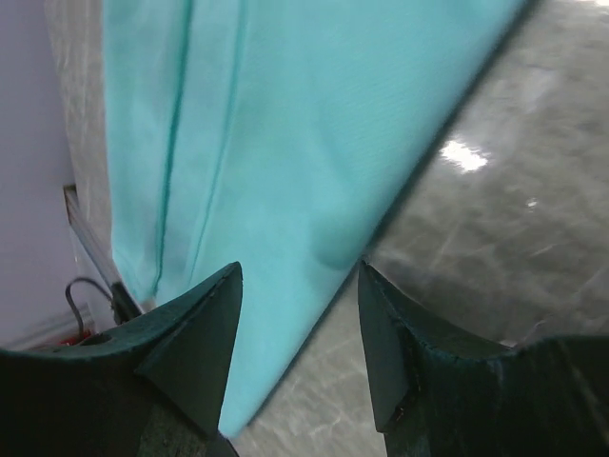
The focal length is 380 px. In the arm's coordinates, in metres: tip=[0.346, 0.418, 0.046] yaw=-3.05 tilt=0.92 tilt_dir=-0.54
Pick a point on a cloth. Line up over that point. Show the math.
Cloth: pixel (271, 123)
Going straight down, the gripper lands at: (334, 257)
Error right in the picture: about -0.044 m
Error up in the picture: about 0.052 m
Picture right, in the arm's axes = (cos(yaw), sin(yaw)) = (cos(-3.05), sin(-3.05)) = (-0.996, -0.091)
Picture up, in the arm's axes = (-sin(yaw), cos(yaw)) = (0.091, -0.996)
Move = error right * picture right + error up * picture up = -0.044 * (-0.996, -0.091) + 0.052 * (0.091, -0.996) = (0.049, -0.048) m
Goal = tip + move = (0.346, 0.418) + (0.049, -0.048) = (0.395, 0.370) m
Length of the move = sqrt(0.049^2 + (-0.048)^2) = 0.069 m
Already lined up (within 0.02 m)? 0.069 >= 0.02, so no
